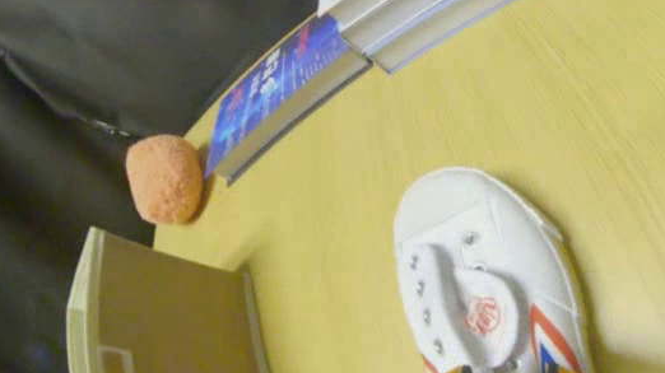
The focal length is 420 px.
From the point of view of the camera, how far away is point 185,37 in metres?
0.850

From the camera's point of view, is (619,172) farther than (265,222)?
No

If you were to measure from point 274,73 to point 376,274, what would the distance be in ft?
1.229

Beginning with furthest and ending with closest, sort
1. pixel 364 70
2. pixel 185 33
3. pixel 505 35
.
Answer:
1. pixel 185 33
2. pixel 364 70
3. pixel 505 35

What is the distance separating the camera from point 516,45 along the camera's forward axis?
12.21 inches

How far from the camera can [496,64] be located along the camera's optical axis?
315mm

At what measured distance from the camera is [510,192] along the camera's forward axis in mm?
204

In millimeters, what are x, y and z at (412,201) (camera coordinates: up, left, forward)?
(-11, -48, 248)

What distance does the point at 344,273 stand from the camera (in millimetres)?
333

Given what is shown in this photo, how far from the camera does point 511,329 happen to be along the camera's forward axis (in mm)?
161

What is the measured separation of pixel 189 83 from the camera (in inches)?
36.76

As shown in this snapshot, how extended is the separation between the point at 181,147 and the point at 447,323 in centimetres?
59.4

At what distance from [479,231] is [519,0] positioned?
0.287 m

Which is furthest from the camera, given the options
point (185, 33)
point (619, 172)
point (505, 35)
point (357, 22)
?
point (185, 33)

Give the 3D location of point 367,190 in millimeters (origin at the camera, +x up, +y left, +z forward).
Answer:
(-4, -30, 354)

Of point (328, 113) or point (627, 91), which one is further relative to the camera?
point (328, 113)

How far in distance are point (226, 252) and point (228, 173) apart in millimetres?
127

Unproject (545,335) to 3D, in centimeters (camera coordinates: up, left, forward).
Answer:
(-7.4, -8.7, 15.1)

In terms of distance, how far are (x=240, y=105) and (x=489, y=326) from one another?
20.51 inches

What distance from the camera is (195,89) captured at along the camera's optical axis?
3.112 ft

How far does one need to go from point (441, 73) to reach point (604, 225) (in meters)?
0.229

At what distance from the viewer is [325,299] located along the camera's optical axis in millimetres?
339

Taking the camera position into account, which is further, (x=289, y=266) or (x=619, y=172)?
(x=289, y=266)
